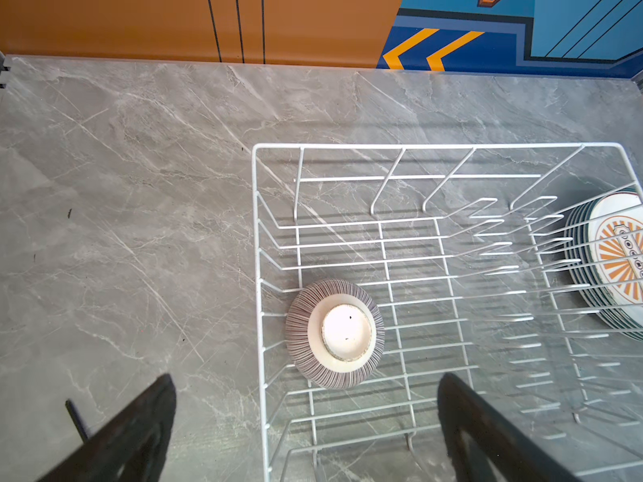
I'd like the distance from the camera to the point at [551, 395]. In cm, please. I'd say 36.8 cm.
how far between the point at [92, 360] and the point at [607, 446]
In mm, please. About 626 mm.
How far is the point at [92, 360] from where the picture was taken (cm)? Looks like 28.6 cm.
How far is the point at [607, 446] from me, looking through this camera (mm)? I'd say 363 mm.
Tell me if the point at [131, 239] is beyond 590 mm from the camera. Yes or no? no
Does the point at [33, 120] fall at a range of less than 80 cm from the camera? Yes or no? yes
